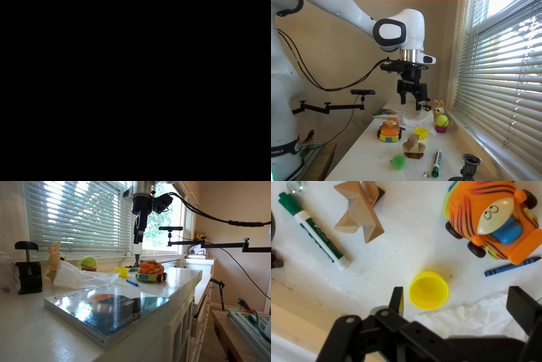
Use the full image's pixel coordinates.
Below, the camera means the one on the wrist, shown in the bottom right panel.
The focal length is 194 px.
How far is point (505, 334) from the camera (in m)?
0.359
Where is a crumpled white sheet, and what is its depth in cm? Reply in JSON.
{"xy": [474, 319], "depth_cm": 33.2}
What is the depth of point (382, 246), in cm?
28.7
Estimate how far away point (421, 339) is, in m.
0.086
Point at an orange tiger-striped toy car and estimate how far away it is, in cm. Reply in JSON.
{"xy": [461, 202], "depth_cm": 21.4}
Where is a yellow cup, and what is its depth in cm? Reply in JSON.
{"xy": [428, 293], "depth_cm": 30.9}
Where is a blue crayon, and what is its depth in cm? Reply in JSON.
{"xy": [495, 271], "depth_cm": 30.0}
